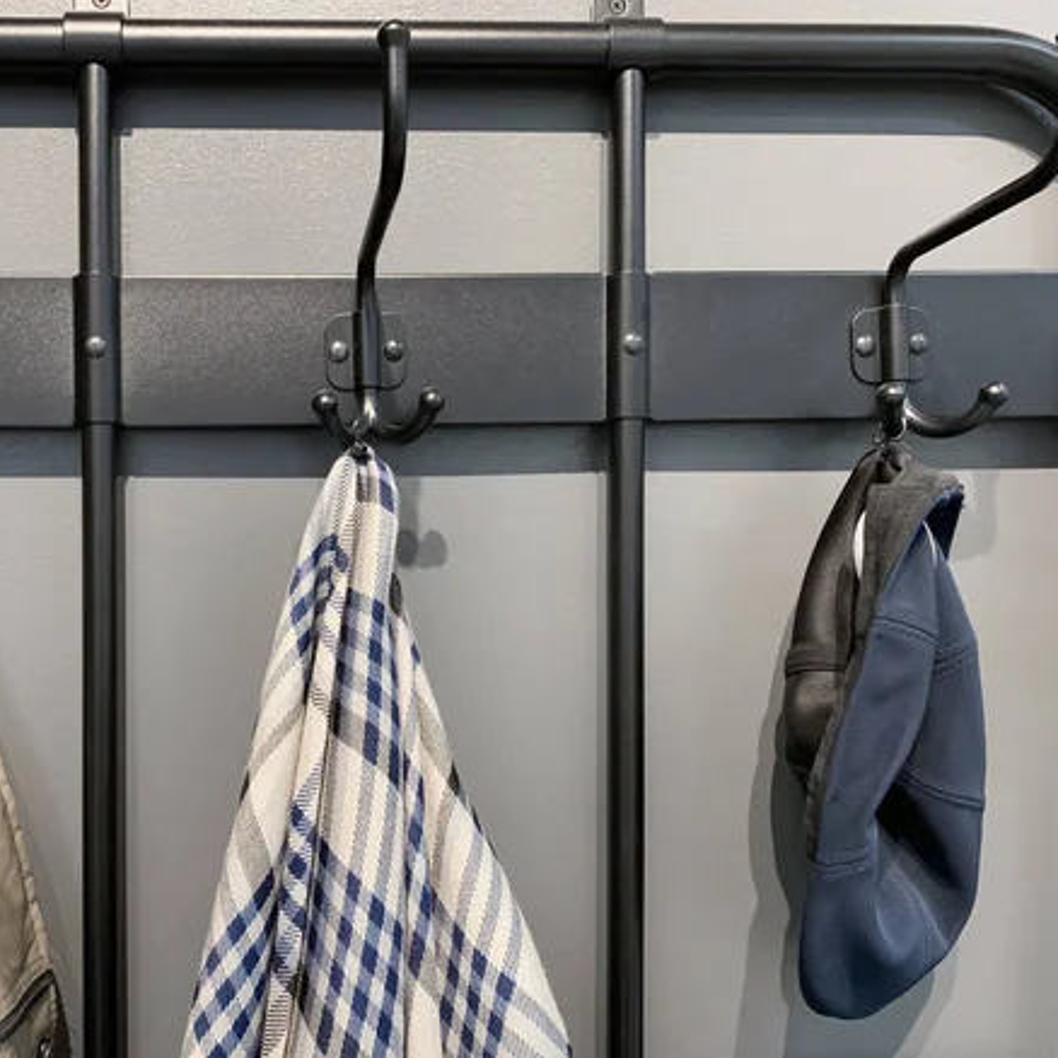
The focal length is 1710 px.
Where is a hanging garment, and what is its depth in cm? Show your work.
Position in the image: (887, 740)
Endpoints: (868, 1015), (892, 450)
Size in pixels = √((892 - 868)² + (1015 - 450)²) = 566 px
Actual size ≈ 27.1 cm
Distance from the camera = focal length · actual size / size in pixels = 1710 · 27.1 / 566 = 81.9 cm
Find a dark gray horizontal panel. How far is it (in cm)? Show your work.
Position in the image: (433, 315)
Endpoints: (124, 349), (602, 344)
Size in pixels = √((602 - 124)² + (349 - 344)²) = 478 px
Actual size ≈ 24.2 cm
Distance from the camera = focal length · actual size / size in pixels = 1710 · 24.2 / 478 = 86.6 cm
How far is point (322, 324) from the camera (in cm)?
86.3
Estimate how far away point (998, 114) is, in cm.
90.7
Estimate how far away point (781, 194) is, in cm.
90.3
